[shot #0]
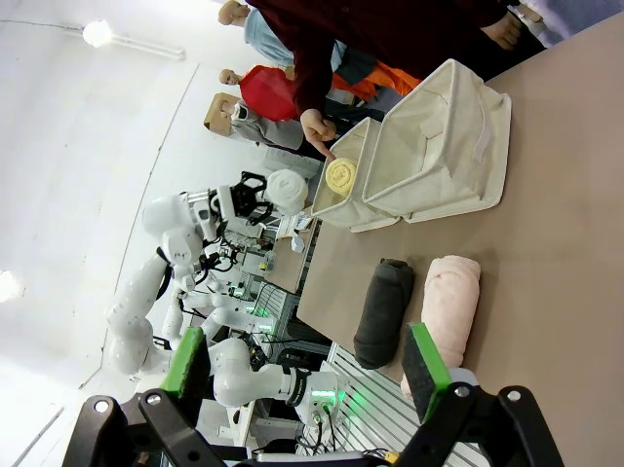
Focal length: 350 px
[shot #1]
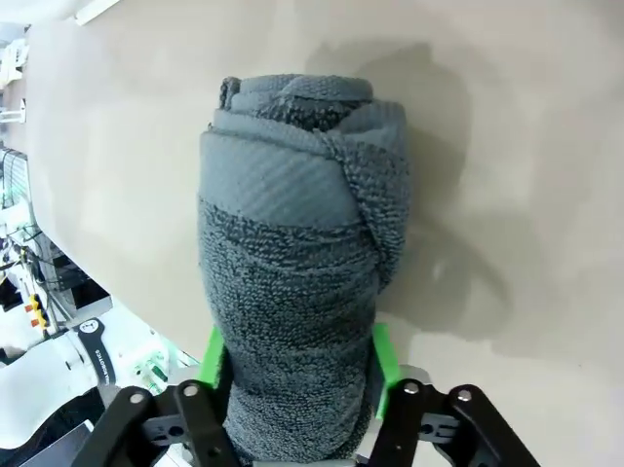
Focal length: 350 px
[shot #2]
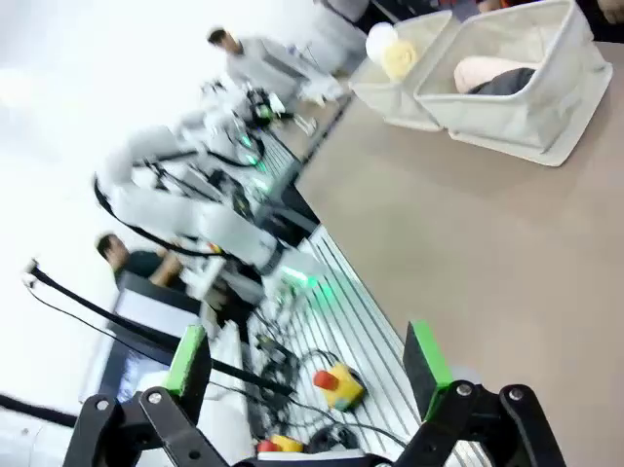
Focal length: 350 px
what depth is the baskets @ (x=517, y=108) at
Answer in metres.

0.357 metres

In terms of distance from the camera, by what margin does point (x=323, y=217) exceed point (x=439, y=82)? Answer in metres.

0.339 metres

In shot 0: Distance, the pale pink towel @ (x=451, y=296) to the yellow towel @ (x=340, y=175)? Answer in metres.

0.409 metres

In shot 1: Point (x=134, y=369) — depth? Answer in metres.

0.545 metres

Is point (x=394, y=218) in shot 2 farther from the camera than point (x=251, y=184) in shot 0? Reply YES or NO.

NO

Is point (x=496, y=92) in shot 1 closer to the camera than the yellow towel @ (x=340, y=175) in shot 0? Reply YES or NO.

YES

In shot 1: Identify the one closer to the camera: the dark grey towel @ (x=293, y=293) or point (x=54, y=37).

the dark grey towel @ (x=293, y=293)

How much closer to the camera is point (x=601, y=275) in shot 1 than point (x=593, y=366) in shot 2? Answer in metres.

0.145 metres

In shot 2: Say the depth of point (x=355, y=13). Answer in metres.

2.918 metres

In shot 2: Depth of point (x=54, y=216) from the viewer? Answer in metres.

3.310 metres

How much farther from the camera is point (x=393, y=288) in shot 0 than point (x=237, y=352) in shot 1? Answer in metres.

0.515 metres

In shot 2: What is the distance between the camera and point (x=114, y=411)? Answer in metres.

0.082 metres

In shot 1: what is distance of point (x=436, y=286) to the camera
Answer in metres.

0.149 metres

